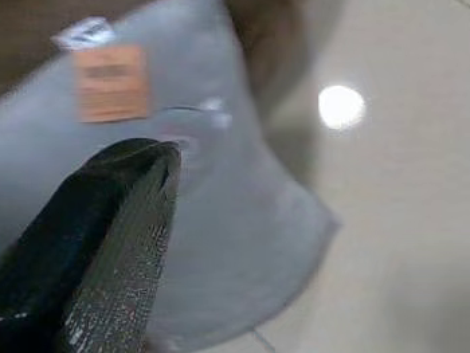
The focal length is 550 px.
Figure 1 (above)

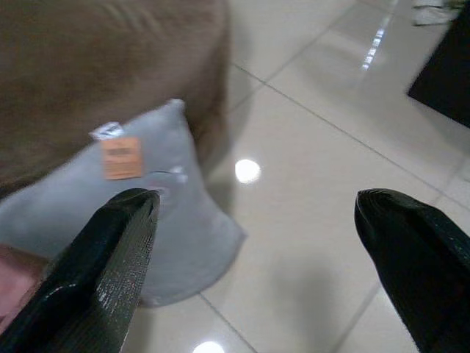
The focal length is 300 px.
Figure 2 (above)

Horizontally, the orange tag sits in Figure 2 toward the left.
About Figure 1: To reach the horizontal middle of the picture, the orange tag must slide right.
